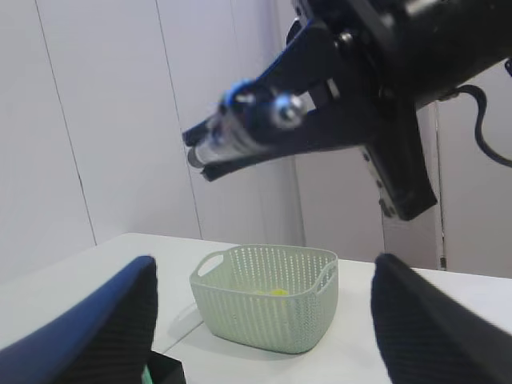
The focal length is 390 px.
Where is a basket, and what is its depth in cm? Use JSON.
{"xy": [268, 316], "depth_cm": 51.2}
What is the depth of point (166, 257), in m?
0.947
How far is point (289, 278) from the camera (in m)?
0.665
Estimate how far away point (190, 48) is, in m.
1.390
